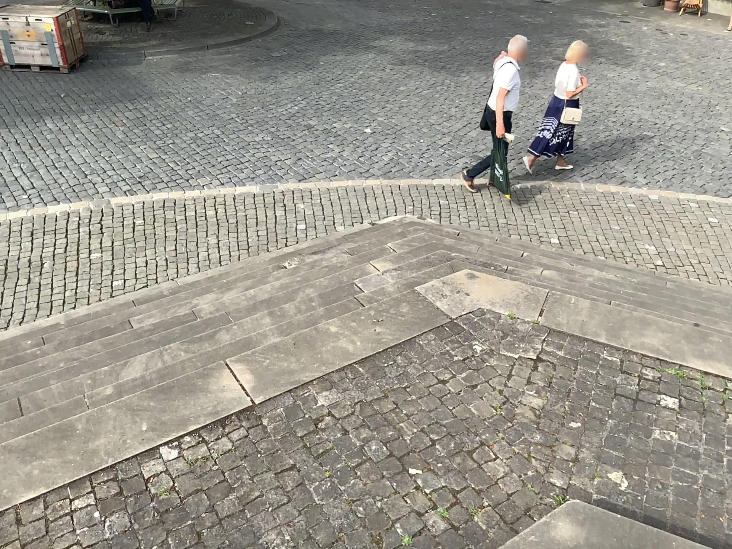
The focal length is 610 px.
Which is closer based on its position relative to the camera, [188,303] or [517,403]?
[517,403]

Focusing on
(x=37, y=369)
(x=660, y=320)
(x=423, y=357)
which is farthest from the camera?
(x=37, y=369)

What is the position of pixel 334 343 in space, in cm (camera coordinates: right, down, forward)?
(-13, 35, 315)

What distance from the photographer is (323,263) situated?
4.98 m

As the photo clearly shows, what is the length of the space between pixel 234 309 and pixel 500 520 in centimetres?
243

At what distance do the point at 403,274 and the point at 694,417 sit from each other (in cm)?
197

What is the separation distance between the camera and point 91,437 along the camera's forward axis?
8.63ft

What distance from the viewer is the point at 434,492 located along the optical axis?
7.86 ft

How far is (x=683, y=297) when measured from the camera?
13.6 feet

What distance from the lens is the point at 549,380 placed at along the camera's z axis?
293cm

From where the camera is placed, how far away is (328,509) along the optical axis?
232 cm

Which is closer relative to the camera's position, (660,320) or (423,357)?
(423,357)

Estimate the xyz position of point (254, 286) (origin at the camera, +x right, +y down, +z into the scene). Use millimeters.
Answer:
(-812, 85, 4742)

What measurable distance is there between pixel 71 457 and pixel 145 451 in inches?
11.6

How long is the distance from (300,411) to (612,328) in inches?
66.7

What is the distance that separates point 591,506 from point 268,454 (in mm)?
1277

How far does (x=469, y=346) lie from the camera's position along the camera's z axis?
10.3 ft

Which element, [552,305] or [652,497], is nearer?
[652,497]

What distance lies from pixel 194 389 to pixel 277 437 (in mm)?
527

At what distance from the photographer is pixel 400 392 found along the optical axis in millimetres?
2861

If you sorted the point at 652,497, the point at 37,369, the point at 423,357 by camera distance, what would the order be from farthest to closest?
1. the point at 37,369
2. the point at 423,357
3. the point at 652,497

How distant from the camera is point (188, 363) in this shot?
128 inches

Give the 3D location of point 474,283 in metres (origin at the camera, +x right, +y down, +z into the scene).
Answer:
(0.69, 0.05, 3.71)
